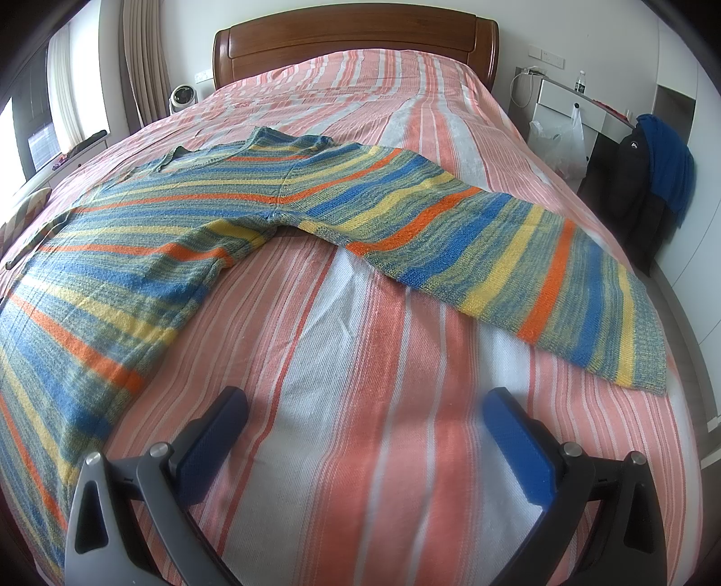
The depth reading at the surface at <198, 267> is 12.5 cm.
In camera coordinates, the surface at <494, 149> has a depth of 25.9 cm.
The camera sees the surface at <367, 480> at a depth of 7.4 cm.
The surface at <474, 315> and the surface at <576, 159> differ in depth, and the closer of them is the surface at <474, 315>.
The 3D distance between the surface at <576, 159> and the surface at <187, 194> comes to 156.3 cm.
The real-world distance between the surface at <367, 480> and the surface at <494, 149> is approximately 33.6 cm.
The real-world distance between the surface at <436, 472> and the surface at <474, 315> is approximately 6.5 cm.
